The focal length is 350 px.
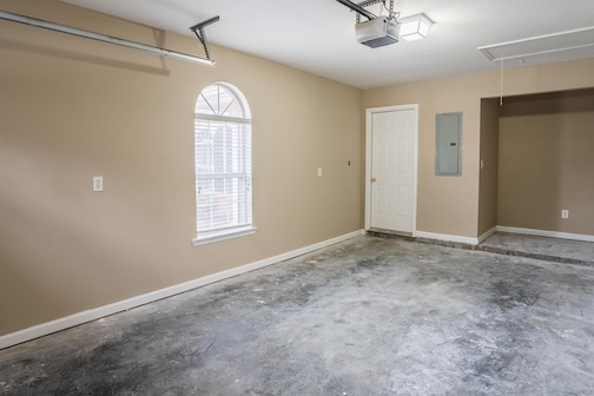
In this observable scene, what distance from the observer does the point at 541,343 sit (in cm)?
270

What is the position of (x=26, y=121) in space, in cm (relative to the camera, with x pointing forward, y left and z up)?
(253, 200, 56)

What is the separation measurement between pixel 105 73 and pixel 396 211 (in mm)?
4757

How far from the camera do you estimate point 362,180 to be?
6.33 m

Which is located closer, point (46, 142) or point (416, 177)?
point (46, 142)

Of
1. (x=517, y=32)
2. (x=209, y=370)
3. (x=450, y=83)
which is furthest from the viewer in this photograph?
(x=450, y=83)

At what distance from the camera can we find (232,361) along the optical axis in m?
2.43

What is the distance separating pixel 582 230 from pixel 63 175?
691 cm

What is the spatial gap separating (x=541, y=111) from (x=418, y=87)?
205 centimetres

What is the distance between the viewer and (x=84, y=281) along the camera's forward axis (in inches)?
115

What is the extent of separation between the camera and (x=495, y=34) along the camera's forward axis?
3.52 m

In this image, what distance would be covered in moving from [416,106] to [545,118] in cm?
209

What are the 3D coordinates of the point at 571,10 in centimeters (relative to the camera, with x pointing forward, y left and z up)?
(295, -226, 156)

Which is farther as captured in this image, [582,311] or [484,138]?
[484,138]

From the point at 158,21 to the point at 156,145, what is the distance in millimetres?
1111

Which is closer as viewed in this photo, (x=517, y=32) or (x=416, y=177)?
(x=517, y=32)

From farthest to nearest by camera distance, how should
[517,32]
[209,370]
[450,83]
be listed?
[450,83] → [517,32] → [209,370]

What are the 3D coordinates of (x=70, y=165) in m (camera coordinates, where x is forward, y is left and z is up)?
(2.77, 1.82, 0.26)

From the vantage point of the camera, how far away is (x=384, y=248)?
5493 mm

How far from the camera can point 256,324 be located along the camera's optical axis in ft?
9.70

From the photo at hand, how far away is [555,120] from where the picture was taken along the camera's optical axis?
5.71m

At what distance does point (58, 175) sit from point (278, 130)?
8.42ft

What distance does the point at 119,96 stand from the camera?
301 cm
